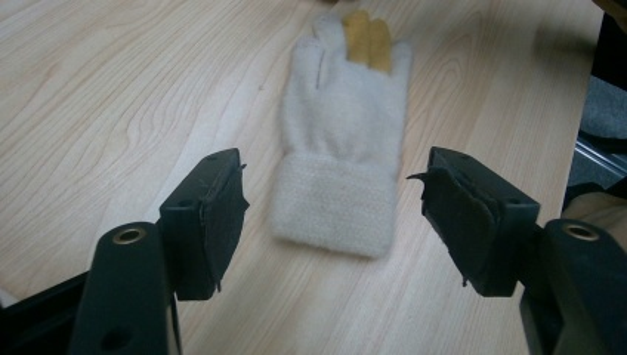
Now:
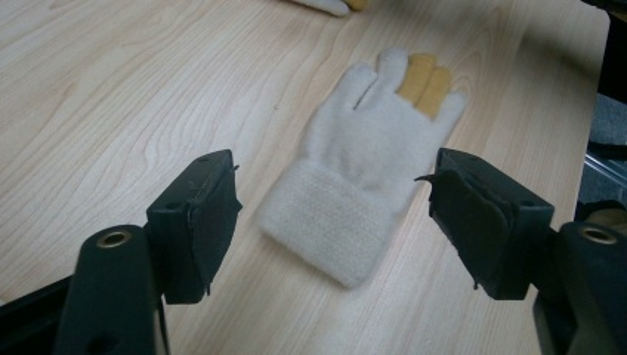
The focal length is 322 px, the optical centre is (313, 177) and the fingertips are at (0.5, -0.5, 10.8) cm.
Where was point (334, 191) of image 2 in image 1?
[333, 174]
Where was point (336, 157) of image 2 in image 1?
[321, 141]
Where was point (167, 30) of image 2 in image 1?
[153, 12]
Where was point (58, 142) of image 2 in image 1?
[40, 121]
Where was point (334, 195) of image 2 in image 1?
[334, 178]
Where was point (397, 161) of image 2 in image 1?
[377, 124]
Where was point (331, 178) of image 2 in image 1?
[325, 162]
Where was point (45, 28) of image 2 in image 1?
[29, 10]
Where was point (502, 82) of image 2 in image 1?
[492, 63]
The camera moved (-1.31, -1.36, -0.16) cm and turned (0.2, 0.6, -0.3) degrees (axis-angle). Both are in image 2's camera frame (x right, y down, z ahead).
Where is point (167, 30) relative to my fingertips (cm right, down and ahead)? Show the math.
Same point in image 1: (153, 12)
Lens distortion: small
With the camera's turn undone = (153, 12) rotated by (-0.2, -0.6, 0.3) degrees = (150, 12)
Disparity in y = 12 - 30 = -18 px
Pixels from centre = 12 - 177 = -165 px
Depth = (focal length × move down - pixels from centre × move ahead) / disparity = (322 × (-1.36) - (-165) × (-0.16)) / (-18) = (-437.92 - 26.4) / (-18) = -464.32 / (-18) = 25.8 cm
Right of the camera ≈ -11.8 cm
Down from the camera ≈ -11.9 cm
Offset = (right, down, depth) - fingertips = (-11.8, -11.9, 25.8) - (0.5, -0.5, 10.8) = (-12.3, -11.4, 15.0) cm
Between the fingers? no
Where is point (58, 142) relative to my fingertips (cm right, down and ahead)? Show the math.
Same point in image 1: (40, 121)
Lens distortion: small
With the camera's turn undone = (40, 121) rotated by (-0.2, -0.6, 0.3) degrees = (35, 120)
Disparity in x = 35 - 58 = -23 px
Pixels from centre = 35 - 313 = -278 px
Depth = (focal length × move right - pixels from centre × move ahead) / disparity = (322 × (-1.31) - (-278) × (-0.16)) / (-23) = (-421.82 - 44.48) / (-23) = -466.3 / (-23) = 20.3 cm
Right of the camera ≈ -16.3 cm
Down from the camera ≈ -2.2 cm
Offset = (right, down, depth) - fingertips = (-16.3, -2.2, 20.3) - (0.5, -0.5, 10.8) = (-16.8, -1.7, 9.5) cm
Between the fingers? no
